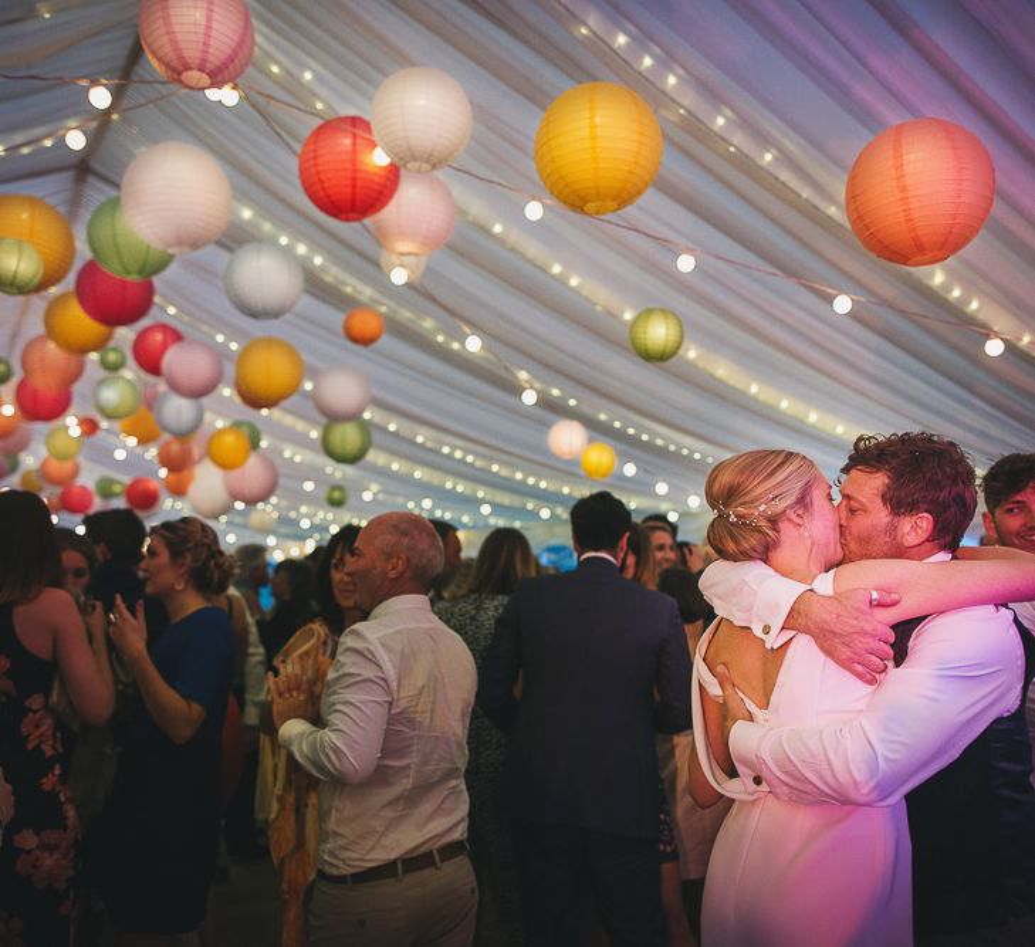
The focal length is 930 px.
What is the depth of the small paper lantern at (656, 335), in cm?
435.9
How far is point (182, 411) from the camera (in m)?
6.090
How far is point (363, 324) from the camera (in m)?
4.992
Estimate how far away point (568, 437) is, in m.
6.441
